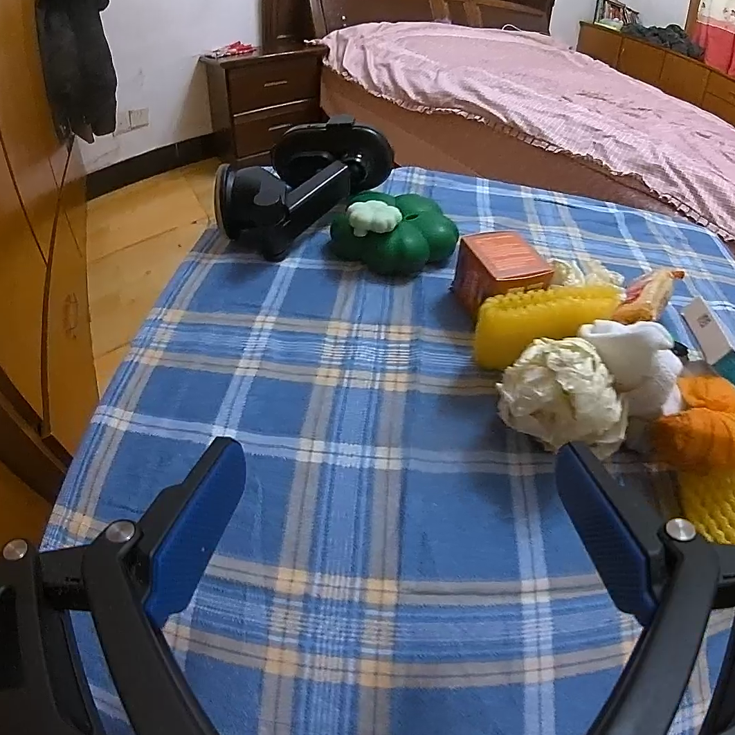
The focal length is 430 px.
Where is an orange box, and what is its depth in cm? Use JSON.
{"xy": [502, 270], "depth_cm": 24.3}
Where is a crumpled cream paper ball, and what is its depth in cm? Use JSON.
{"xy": [560, 392], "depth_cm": 17.4}
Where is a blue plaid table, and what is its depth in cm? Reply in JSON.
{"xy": [339, 354], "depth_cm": 24.7}
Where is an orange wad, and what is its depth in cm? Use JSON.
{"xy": [709, 433], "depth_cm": 16.3}
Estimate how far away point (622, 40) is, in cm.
240.2
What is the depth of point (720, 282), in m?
0.344
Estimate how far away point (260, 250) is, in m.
0.304
